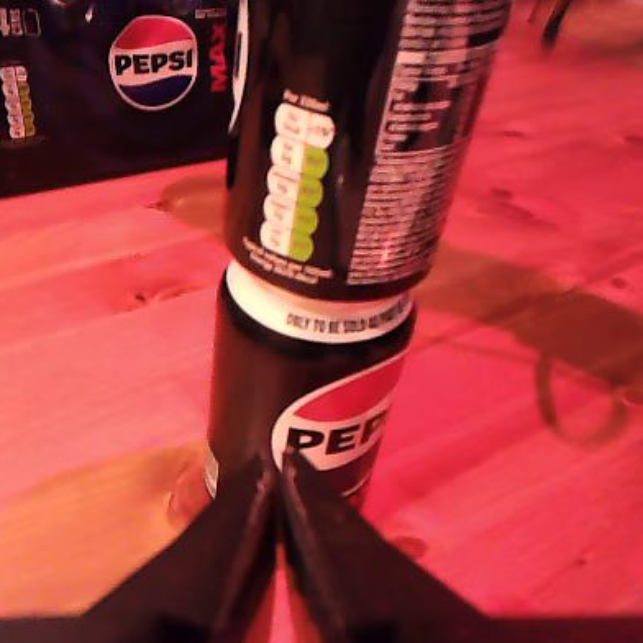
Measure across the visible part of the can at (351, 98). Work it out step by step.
Real span ≈ 5.9 cm
Edges: (235, 89), (478, 108)
Span in pixels = sqrt((478 - 235)^2 + (108 - 89)^2) = 244 px
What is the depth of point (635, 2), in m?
0.852
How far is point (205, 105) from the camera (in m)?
0.495
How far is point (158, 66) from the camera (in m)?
0.463
